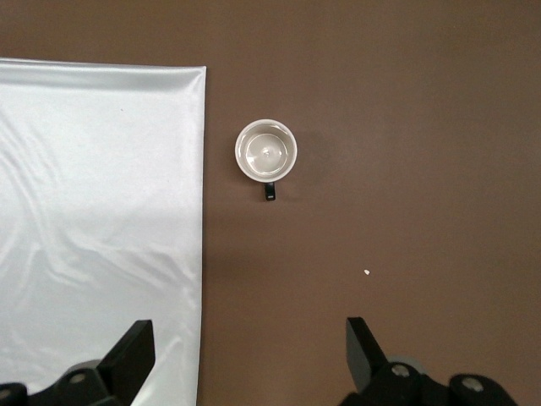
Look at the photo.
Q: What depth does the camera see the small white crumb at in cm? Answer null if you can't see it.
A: about 60.5 cm
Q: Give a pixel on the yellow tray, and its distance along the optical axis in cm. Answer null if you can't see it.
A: null
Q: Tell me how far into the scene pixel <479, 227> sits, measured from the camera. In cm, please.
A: about 59.5 cm
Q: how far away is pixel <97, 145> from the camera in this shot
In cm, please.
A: about 59.0 cm
